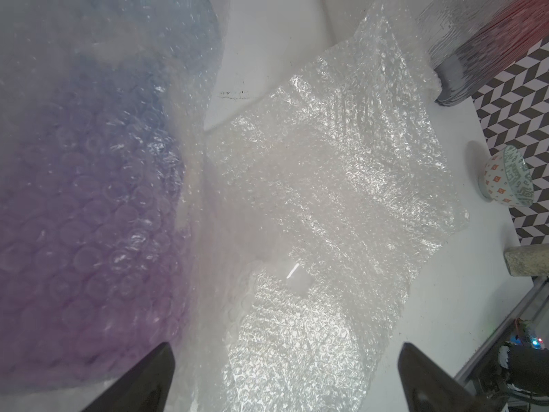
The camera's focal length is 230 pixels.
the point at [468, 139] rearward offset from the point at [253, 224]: 31 cm.
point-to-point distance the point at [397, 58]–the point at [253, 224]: 23 cm.
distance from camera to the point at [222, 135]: 24 cm.
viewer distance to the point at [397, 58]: 26 cm.
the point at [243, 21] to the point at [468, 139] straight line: 54 cm.
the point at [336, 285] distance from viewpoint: 27 cm.
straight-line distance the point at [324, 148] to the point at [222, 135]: 13 cm.
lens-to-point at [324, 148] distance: 29 cm.
